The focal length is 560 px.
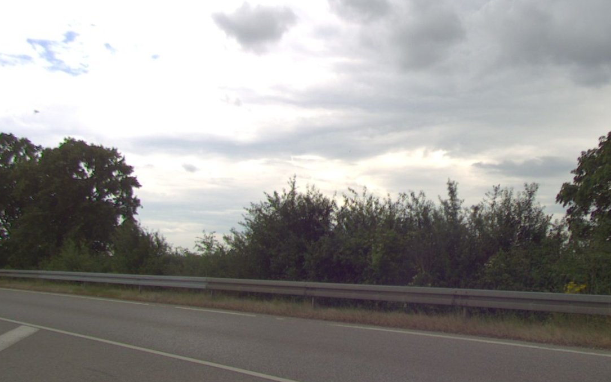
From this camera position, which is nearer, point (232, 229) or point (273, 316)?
point (273, 316)

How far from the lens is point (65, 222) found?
38.2 metres

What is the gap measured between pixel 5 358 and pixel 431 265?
8.81m

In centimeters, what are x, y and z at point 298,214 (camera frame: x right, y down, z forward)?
(-19, 66, 1608)

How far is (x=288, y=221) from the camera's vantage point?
16.4 m

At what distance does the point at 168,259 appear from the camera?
21.2 m

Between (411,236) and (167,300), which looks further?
(167,300)

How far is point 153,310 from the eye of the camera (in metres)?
14.7

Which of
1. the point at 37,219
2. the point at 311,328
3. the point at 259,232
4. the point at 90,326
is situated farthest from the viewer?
the point at 37,219

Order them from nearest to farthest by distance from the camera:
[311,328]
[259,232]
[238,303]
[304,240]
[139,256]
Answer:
[311,328], [238,303], [304,240], [259,232], [139,256]

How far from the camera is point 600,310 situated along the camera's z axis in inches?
325

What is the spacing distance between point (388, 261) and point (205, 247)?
796cm

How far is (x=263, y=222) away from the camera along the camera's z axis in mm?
17944

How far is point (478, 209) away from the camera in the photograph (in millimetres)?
13577

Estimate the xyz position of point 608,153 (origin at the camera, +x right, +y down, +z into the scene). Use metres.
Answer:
(16.02, -1.94, 28.76)

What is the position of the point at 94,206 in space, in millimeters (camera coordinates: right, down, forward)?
(-13497, 1068, 37604)

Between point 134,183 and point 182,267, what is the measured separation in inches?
762

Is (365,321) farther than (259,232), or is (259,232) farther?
(259,232)

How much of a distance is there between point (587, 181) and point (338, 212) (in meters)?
18.8

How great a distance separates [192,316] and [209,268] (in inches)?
243

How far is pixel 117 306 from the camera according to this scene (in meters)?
16.1

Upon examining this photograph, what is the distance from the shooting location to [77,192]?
115 feet

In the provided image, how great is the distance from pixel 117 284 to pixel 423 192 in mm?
11334
